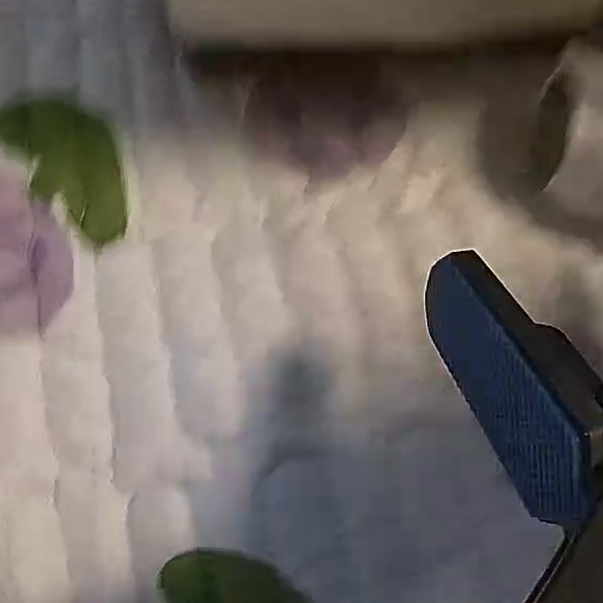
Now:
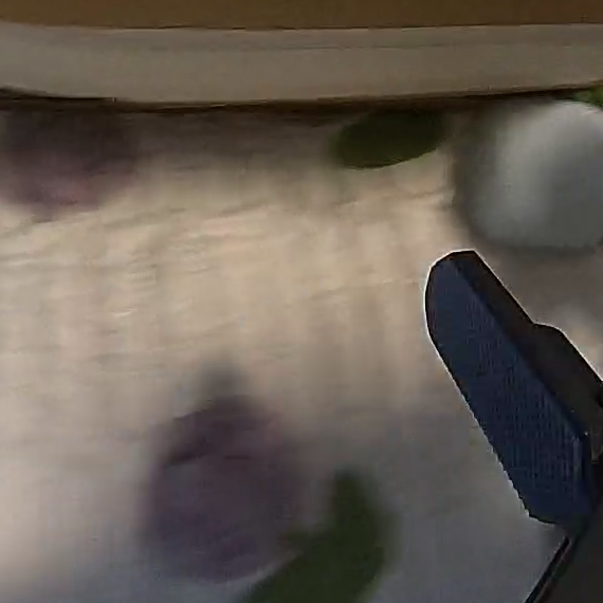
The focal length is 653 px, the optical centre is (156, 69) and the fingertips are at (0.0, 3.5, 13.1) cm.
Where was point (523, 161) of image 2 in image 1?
out of view
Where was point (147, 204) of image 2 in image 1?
[418, 158]
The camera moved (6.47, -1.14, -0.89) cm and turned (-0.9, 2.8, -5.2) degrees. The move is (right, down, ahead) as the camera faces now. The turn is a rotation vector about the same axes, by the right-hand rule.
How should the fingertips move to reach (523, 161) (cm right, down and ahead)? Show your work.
In image 1: out of view, so can't triangulate
Depth: about 17.0 cm
Right of the camera: about 10.9 cm
Down from the camera: about 2.7 cm
From the fingertips = (right, down, depth) - fingertips = (10.9, 2.7, 17.0) - (0.0, 3.5, 13.1) = (10.9, -0.8, 3.9) cm
Between the fingers? no
